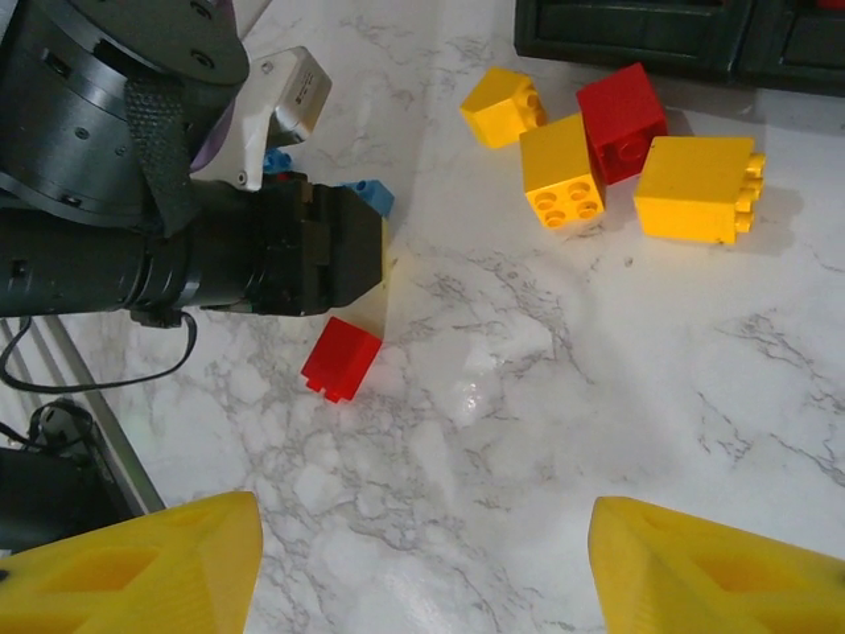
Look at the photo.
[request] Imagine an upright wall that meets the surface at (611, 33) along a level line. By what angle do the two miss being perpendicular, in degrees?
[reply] 48°
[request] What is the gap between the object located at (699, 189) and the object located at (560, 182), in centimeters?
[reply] 2.2 centimetres
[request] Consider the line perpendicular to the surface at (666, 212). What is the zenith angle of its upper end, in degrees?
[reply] 88°
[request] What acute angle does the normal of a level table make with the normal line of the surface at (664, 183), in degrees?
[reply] 0°
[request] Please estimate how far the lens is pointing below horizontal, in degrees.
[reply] 52°
